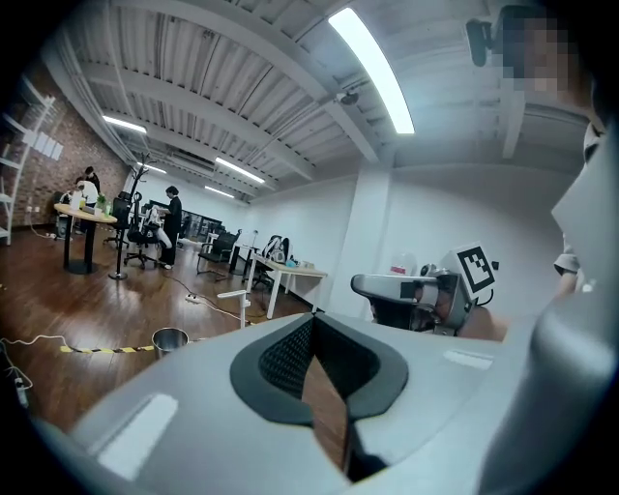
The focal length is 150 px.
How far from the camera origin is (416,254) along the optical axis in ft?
5.242

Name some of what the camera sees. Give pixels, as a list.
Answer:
- dustpan handle (243, 308)
- trash can (171, 339)

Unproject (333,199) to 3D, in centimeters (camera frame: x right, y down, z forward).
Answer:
(44.9, -85.4, 283.0)

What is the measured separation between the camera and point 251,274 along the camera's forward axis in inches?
101.71

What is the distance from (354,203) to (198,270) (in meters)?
3.492

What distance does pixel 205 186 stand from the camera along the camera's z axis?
471.4 centimetres

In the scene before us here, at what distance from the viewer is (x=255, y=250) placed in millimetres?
3331

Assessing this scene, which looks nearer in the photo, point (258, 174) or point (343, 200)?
point (343, 200)

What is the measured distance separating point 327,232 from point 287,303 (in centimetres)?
155.2

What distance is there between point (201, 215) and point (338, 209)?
5307 mm

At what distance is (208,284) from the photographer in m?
2.290

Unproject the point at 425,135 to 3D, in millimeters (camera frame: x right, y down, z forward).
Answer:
(1668, -1558, 1513)

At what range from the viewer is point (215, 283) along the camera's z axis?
8.021 ft

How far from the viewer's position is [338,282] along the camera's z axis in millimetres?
2111

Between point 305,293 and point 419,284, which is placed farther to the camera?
point 305,293

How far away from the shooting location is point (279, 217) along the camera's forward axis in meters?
4.127

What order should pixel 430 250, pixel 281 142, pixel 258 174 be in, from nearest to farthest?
pixel 430 250, pixel 281 142, pixel 258 174

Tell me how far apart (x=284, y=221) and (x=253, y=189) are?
2.824m
